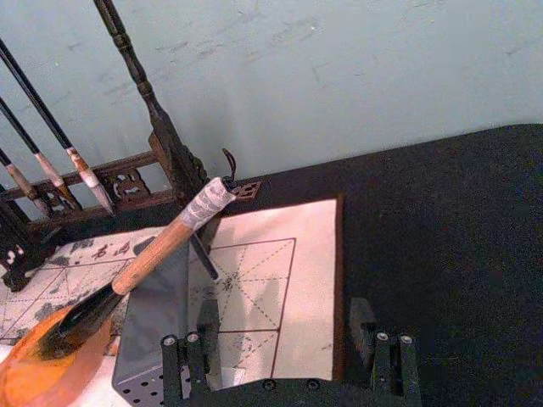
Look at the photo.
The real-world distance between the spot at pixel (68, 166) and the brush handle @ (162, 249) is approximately 40.0 cm.
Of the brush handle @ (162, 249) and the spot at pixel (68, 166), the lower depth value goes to the brush handle @ (162, 249).
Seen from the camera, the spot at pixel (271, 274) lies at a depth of 28.7 cm.
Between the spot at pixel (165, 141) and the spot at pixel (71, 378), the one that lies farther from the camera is the spot at pixel (165, 141).
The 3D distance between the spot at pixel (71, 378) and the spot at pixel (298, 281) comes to 18.5 cm.
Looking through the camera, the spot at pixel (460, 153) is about 34.1 cm away.
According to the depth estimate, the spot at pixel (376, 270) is 25.5 cm from the camera.
